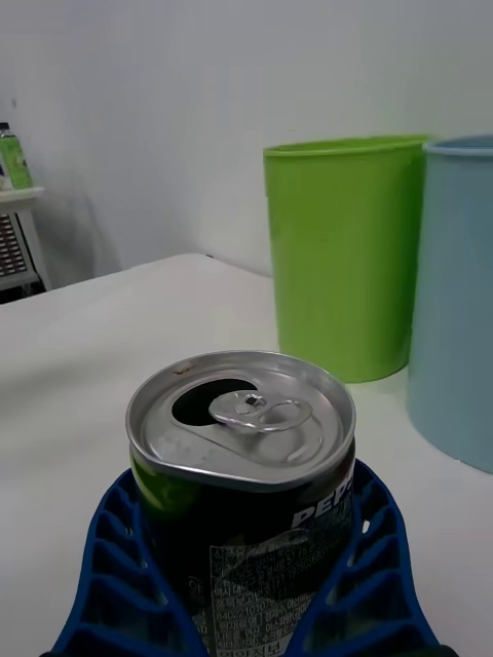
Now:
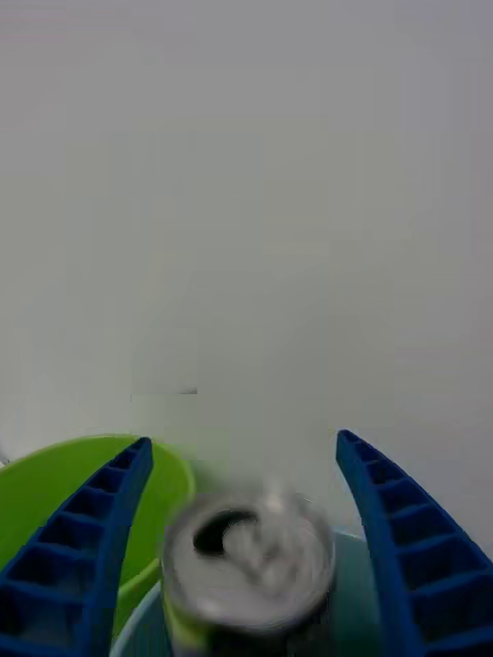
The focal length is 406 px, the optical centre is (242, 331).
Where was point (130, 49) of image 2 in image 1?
out of view
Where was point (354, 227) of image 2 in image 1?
out of view
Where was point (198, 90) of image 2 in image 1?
out of view
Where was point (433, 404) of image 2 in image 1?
out of view
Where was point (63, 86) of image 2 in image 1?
out of view
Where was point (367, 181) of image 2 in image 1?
out of view
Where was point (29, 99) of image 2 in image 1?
out of view
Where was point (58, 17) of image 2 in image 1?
out of view
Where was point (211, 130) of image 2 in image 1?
out of view
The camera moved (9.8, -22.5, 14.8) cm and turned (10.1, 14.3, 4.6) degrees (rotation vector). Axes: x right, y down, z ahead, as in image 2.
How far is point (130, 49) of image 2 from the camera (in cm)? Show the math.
In image 1: out of view, so can't triangulate
Depth by eye ≈ 24.7 cm
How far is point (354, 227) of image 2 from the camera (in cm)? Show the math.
In image 1: out of view, so can't triangulate
Depth by eye ≈ 19.3 cm
